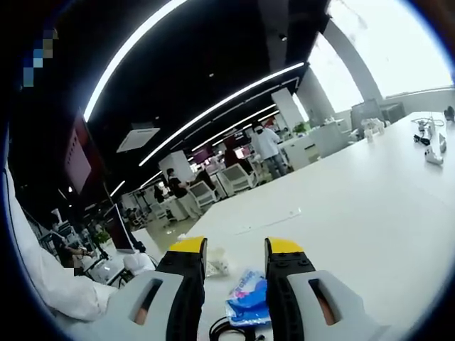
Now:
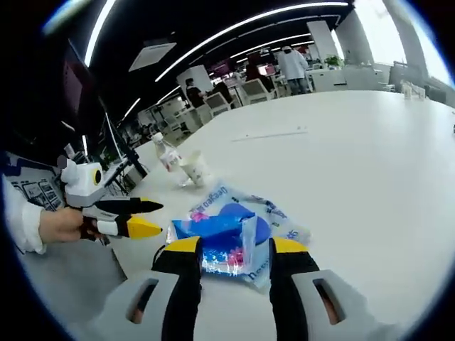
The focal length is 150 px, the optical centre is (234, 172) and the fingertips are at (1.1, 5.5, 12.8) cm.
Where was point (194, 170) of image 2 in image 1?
[222, 263]
